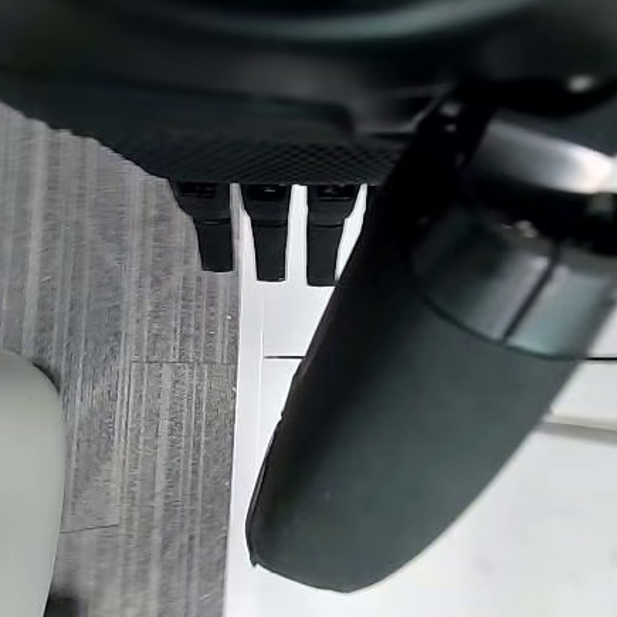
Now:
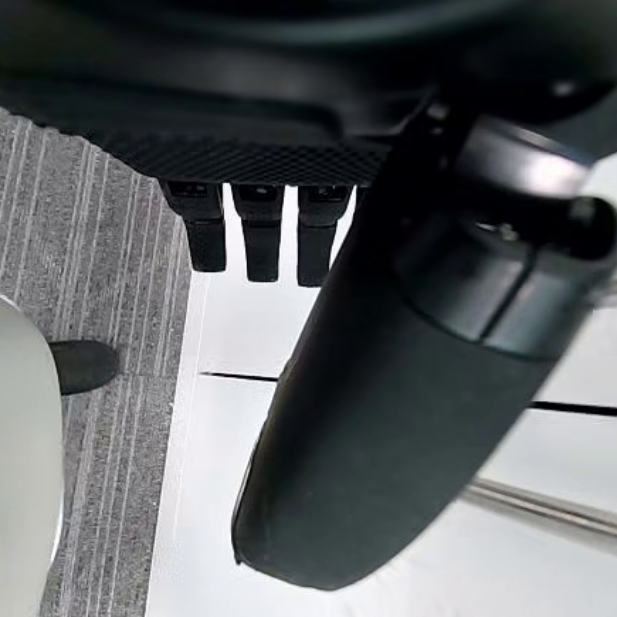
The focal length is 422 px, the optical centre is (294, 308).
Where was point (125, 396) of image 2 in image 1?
[192, 384]
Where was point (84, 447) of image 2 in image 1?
[160, 434]
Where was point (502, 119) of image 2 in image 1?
on the gripper
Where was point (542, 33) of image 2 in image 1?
on the gripper
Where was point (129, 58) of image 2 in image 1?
on the gripper
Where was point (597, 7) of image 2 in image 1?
on the gripper
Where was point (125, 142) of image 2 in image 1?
on the gripper
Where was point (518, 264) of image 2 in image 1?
moved
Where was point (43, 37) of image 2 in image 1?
on the gripper
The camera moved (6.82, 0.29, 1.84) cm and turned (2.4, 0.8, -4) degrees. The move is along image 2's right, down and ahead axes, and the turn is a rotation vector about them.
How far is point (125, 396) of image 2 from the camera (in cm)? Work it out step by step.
In image 1: (192, 384)
Lens distortion: small
Corrected for the turn = (192, 384) rotated by (-2.4, -0.8, 4) degrees = (179, 395)
Shift in x = 179 - 125 = 54 px
Pixels from centre = 179 - 294 = -115 px
Depth = (focal length * move right - pixels from centre * move ahead) / shift = (422 * 6.82 - (-115) * 1.84) / 54 = (2878.04 - (-211.6)) / 54 = 3089.64 / 54 = 57.2 cm
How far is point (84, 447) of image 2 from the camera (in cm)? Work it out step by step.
In image 1: (160, 434)
Lens distortion: small
Corrected for the turn = (160, 434) rotated by (-2.4, -0.8, 4) degrees = (142, 444)
Shift in x = 142 - 84 = 58 px
Pixels from centre = 142 - 294 = -152 px
Depth = (focal length * move right - pixels from centre * move ahead) / shift = (422 * 6.82 - (-152) * 1.84) / 58 = (2878.04 - (-279.68)) / 58 = 3157.72 / 58 = 54.4 cm
